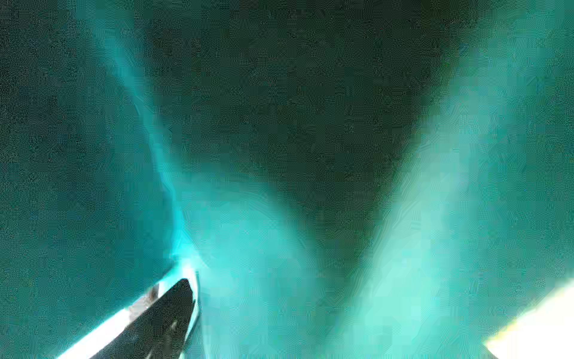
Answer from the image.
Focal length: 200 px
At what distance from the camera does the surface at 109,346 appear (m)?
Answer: Depth: 0.061 metres.
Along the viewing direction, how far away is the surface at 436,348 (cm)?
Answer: That's 6.3 centimetres.
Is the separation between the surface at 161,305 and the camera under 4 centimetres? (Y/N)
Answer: N.
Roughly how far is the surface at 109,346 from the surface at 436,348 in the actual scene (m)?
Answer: The distance is about 0.101 metres.
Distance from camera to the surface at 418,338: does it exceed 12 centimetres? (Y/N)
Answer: N.
